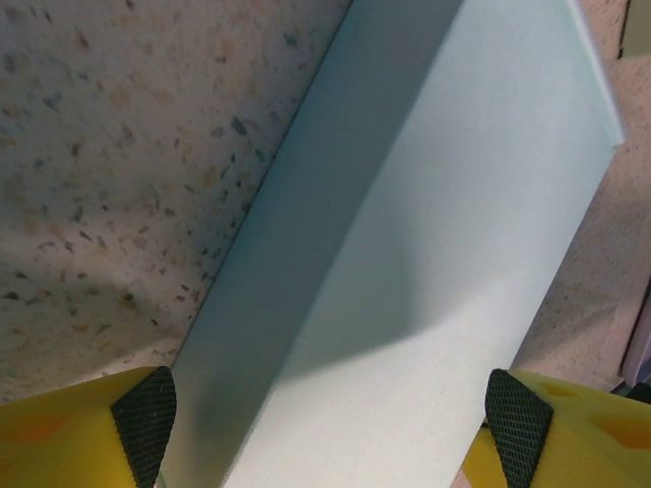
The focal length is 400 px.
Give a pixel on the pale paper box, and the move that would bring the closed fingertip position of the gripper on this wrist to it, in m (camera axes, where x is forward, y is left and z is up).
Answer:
(407, 255), offset (-0.010, -0.016, 0.032)

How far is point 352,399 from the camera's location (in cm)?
9.1

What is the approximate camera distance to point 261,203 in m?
0.105

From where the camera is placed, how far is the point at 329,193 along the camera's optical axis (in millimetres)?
82

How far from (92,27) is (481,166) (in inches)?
3.38

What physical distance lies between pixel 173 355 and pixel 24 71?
0.075 m

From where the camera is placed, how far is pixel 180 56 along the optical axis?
8.9 centimetres

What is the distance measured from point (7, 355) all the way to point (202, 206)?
5.4 centimetres

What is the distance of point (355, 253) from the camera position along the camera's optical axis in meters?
0.076

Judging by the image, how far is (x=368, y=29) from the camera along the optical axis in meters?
0.098

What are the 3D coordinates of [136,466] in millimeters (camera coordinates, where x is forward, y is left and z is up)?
(77, 37, -44)

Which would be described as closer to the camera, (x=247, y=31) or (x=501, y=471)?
(x=247, y=31)

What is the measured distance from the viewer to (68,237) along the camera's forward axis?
0.087 metres

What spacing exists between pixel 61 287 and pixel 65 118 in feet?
0.122

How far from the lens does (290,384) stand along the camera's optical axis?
0.080m

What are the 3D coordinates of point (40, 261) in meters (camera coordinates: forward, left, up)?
(0.085, 0.062, -0.004)

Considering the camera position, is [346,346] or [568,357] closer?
[346,346]

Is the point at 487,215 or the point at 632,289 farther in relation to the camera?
the point at 632,289
